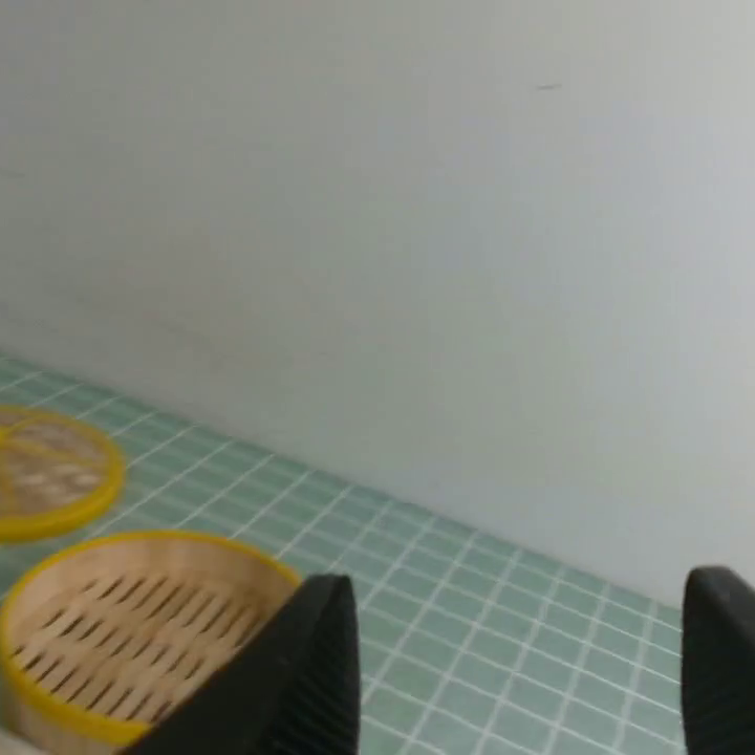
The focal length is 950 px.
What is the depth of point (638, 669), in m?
0.86
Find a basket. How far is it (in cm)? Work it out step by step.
Position in the image: (137, 609)
Endpoints: (9, 720), (219, 537)
Size in the image = sqrt((219 - 9)**2 + (720 - 537)**2) = 279 px
True size ~ 21.8 cm
Distance from the camera = focal length * true size / size in the image = 950 * 21.8 / 279 = 74.2 cm
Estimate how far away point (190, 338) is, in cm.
103.0
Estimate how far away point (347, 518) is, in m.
0.98
